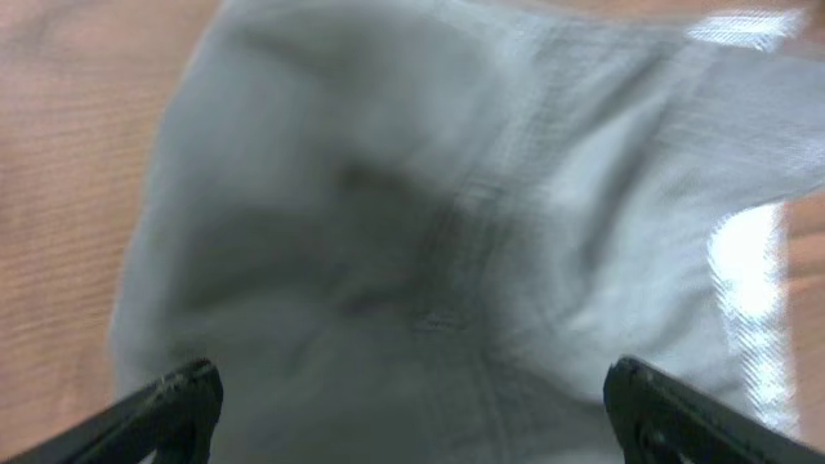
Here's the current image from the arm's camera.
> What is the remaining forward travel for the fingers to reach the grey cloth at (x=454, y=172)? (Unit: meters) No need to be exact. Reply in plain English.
I'd say 0.14 meters.
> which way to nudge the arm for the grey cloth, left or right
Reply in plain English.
From what I can see, right.
